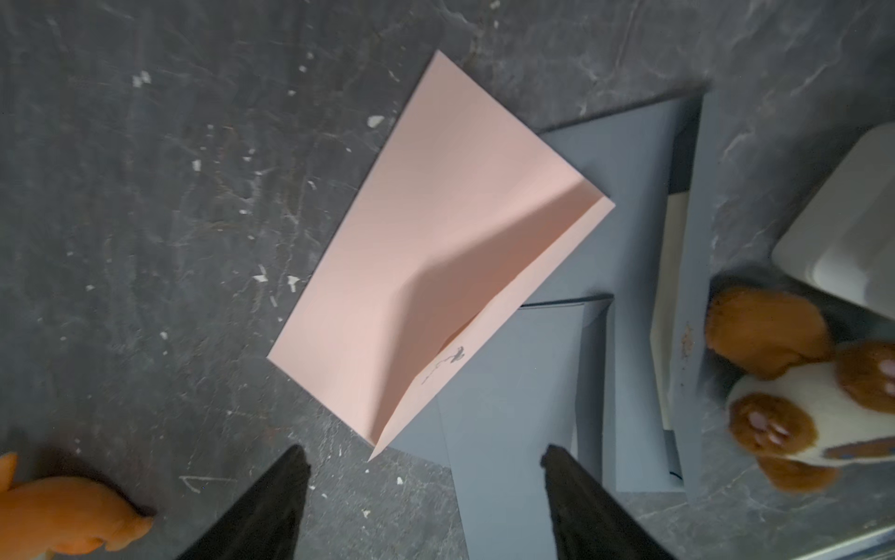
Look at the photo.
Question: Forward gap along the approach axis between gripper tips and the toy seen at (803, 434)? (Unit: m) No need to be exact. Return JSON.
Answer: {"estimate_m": 0.04}

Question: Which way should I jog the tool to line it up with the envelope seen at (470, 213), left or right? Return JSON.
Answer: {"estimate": "right"}

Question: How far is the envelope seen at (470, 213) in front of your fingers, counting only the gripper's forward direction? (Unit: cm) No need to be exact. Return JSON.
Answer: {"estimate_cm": 11}

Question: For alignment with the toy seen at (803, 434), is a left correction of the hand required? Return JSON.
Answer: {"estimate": false}

